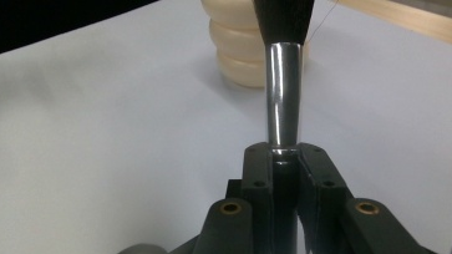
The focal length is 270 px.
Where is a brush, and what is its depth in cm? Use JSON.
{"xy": [283, 15], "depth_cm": 8.0}
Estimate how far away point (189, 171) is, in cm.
22.5
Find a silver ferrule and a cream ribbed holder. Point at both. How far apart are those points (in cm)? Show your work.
Silver ferrule: at (283, 52), depth ≈ 7.8 cm
Cream ribbed holder: at (234, 26), depth ≈ 23.6 cm
Gap in the image plane ≈ 8.4 cm
Depth gap = 23.6 - 7.8 = 15.8 cm
Straight-line distance = √(gap in the image plane² + depth gap²) = √(8.4² + 15.8²) = 17.9 cm
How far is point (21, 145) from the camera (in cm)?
27.1
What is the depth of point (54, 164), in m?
0.25
